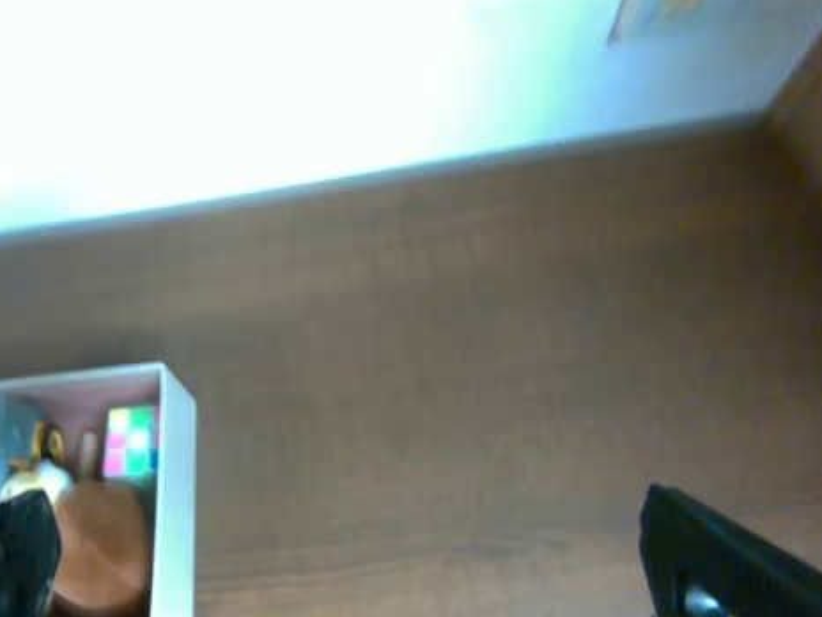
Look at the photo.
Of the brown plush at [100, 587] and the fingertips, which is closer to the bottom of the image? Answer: The brown plush at [100, 587].
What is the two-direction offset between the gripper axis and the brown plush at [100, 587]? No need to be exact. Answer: Left: 16 cm, down: 27 cm.
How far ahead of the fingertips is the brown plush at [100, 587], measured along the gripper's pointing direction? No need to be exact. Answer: Around 21 cm.
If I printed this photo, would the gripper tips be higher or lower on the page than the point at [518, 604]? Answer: Higher.
